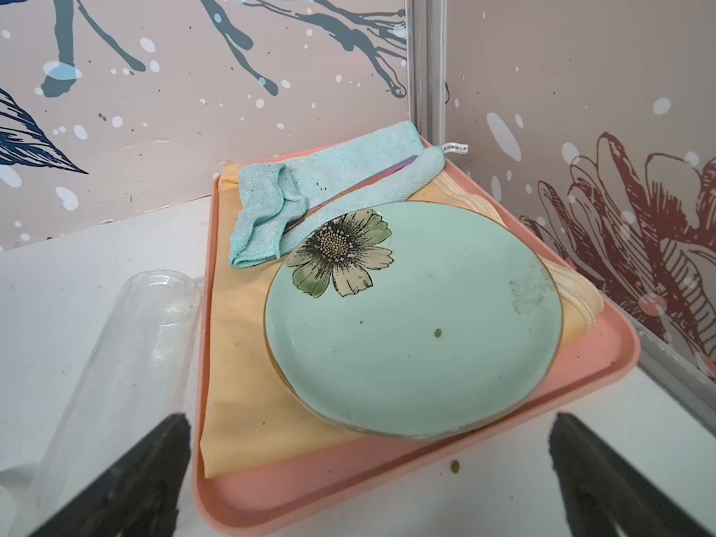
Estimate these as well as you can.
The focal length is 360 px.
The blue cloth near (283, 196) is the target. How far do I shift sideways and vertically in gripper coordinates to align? Aligning the claw with the blue cloth near (283, 196) in the end effector's frame takes 0.090 m to the left and 0.058 m down.
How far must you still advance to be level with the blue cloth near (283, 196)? Estimated 0.291 m.
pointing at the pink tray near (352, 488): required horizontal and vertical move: It needs 0.008 m to the left and 0.101 m down.
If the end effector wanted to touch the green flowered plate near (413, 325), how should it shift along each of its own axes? The hand-frame displacement from the fingertips to the green flowered plate near (413, 325) is 0.030 m to the right, 0.079 m down and 0.129 m forward.
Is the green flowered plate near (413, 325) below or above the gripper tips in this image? In the image, the green flowered plate near (413, 325) is above the gripper tips.
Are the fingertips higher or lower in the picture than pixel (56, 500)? In the picture, the fingertips appear higher than pixel (56, 500).
